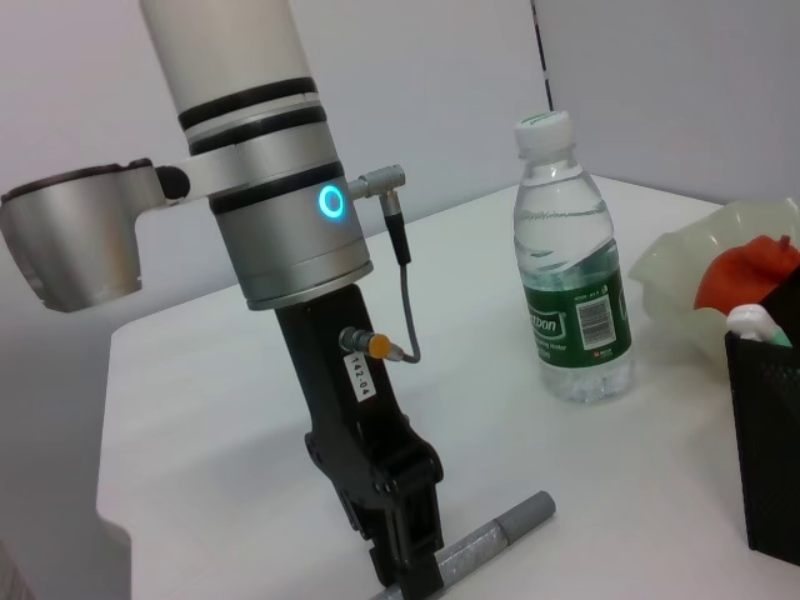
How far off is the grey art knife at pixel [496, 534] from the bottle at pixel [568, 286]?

approx. 15.1cm

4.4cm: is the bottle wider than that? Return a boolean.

true

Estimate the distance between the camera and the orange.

approx. 47.7cm

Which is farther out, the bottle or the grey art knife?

the bottle

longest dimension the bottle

approx. 18.0cm

